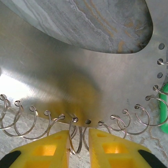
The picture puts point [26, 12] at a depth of 3in.
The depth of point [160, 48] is 4in.
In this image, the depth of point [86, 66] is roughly 3in.
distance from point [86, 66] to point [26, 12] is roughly 2in
